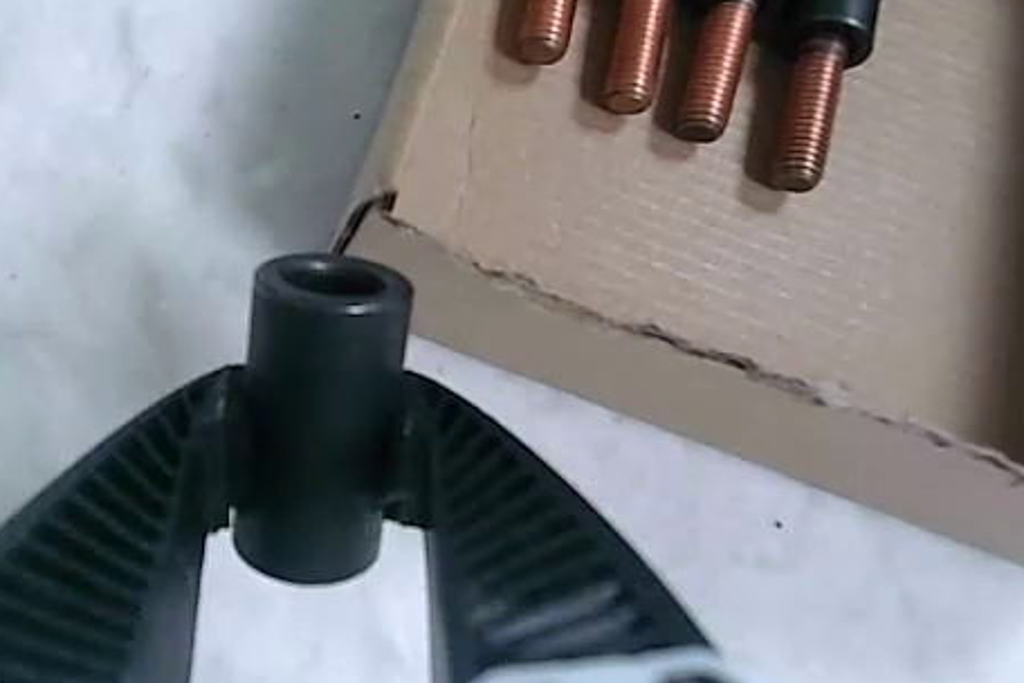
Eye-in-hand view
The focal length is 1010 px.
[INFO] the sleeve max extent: 4 centimetres
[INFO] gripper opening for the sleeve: 2 centimetres
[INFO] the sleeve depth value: 12 centimetres
